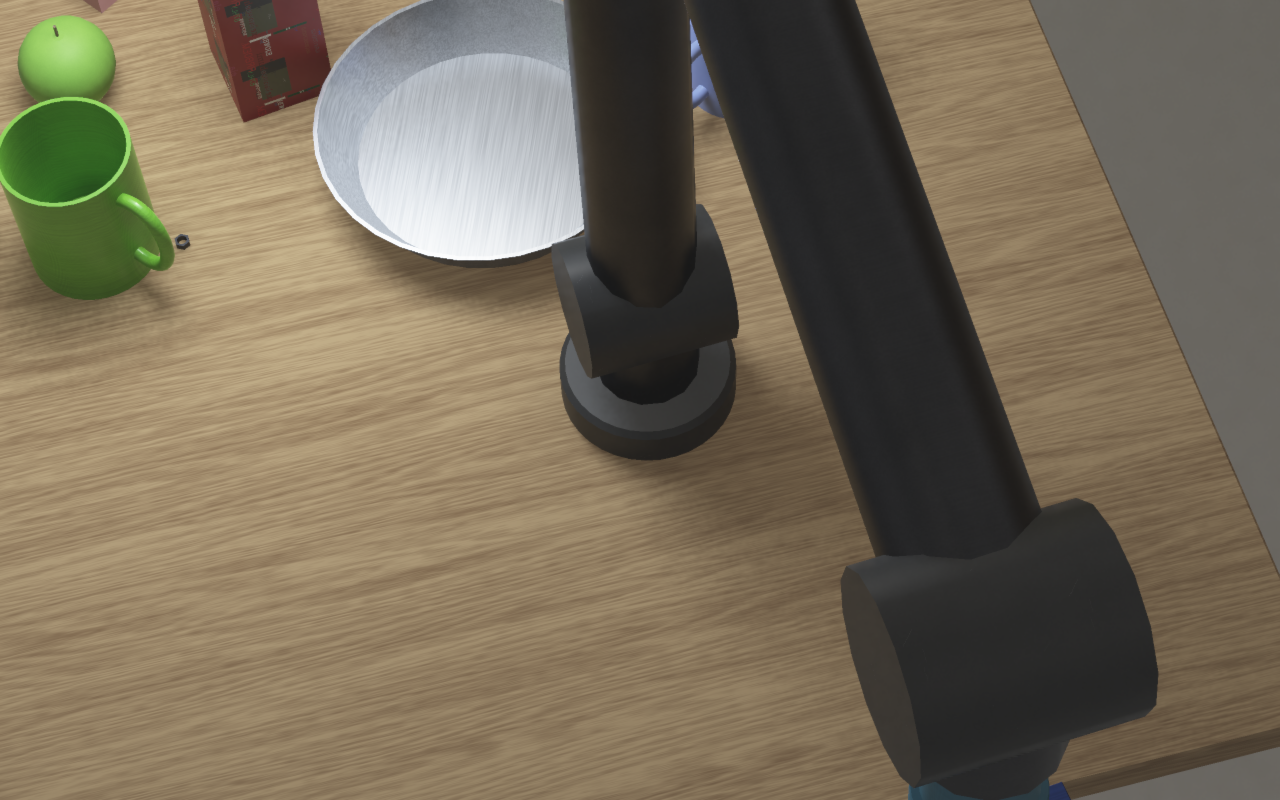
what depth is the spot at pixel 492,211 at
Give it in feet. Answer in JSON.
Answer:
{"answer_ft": 6.1}
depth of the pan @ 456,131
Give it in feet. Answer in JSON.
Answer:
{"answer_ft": 6.2}
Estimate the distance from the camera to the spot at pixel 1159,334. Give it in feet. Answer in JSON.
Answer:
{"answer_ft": 5.9}
